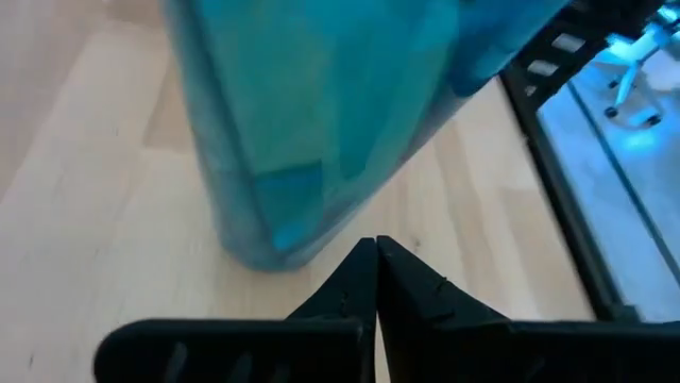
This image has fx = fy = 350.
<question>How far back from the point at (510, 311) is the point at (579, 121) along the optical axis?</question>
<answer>Around 153.7 cm.</answer>
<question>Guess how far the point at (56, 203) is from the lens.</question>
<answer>Around 15.2 cm.</answer>
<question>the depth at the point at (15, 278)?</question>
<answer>Around 13.4 cm.</answer>
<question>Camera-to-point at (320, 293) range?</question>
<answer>Around 6.8 cm.</answer>
